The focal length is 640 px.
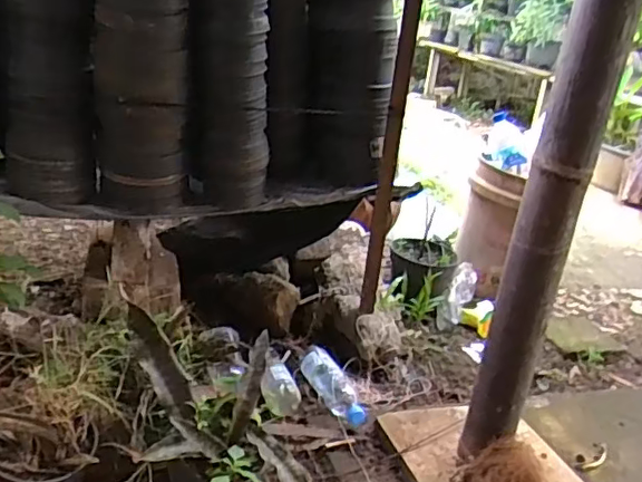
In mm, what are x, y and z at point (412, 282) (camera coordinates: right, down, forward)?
(246, 112, 1721)

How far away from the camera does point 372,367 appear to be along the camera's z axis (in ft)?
4.59

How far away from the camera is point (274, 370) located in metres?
1.28

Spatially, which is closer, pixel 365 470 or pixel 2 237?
pixel 365 470

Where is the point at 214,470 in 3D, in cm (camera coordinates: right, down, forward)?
(-15.8, 34.0, 93.9)

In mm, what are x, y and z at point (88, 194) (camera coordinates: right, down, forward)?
(-455, -91, 1242)

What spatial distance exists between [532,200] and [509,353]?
0.834 feet

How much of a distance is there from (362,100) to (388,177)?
0.557 ft

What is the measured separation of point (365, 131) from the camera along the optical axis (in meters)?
1.36

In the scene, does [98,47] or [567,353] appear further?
[567,353]

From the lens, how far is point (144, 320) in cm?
93.8

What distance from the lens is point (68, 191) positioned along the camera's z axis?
3.989 feet

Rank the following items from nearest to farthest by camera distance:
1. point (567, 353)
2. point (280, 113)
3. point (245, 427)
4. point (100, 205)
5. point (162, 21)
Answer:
point (245, 427)
point (162, 21)
point (100, 205)
point (280, 113)
point (567, 353)

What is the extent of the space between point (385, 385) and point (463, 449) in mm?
283

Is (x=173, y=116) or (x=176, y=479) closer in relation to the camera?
(x=176, y=479)

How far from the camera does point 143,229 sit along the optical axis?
135.5 cm

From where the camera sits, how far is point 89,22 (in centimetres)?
113.3

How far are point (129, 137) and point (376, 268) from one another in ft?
1.94

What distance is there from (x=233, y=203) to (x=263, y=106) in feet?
0.66

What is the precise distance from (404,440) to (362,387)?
210mm

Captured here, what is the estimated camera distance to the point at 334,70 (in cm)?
137.2

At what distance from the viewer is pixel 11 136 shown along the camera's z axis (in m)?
1.17

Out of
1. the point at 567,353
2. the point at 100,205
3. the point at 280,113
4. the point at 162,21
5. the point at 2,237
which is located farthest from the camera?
the point at 2,237
